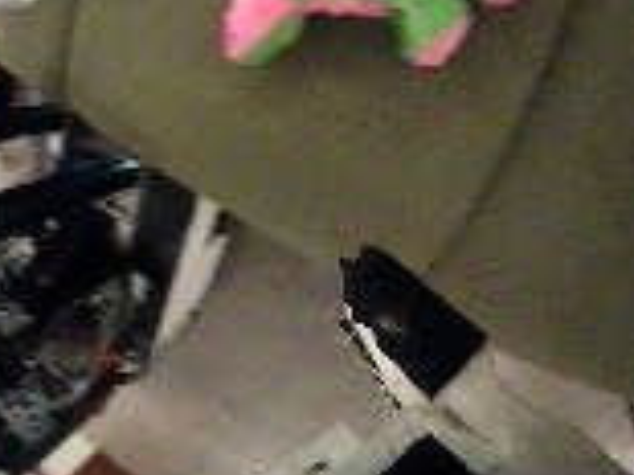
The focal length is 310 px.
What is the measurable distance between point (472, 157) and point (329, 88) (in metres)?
0.144

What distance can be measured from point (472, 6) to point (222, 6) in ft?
0.765

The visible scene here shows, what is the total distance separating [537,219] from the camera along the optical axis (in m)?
0.270

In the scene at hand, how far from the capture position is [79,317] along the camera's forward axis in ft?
1.640

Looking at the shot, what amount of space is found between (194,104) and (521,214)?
0.350 meters

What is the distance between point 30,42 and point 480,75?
64.8 cm

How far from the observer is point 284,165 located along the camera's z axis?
0.302 m

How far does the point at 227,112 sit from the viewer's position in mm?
288

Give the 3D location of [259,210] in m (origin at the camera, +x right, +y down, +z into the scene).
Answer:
(-0.062, -0.028, 0.336)

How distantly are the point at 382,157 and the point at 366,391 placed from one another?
103.6 centimetres

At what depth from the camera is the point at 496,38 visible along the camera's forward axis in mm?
206

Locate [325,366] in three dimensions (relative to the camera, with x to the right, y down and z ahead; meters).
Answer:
(0.037, 0.450, 1.082)

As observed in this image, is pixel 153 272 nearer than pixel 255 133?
No

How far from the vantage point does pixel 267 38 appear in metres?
0.194

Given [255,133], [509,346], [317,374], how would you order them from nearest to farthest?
[255,133]
[509,346]
[317,374]

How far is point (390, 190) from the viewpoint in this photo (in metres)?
0.290

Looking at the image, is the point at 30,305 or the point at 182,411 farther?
the point at 182,411

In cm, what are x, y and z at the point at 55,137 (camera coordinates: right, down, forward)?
(-57.8, -19.0, 50.7)

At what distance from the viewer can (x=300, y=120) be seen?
10.84 inches

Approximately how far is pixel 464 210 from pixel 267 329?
905 mm

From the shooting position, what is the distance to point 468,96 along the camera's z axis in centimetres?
23.5

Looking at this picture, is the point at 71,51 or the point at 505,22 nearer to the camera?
the point at 505,22

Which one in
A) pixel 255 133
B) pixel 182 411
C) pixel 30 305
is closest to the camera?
pixel 255 133
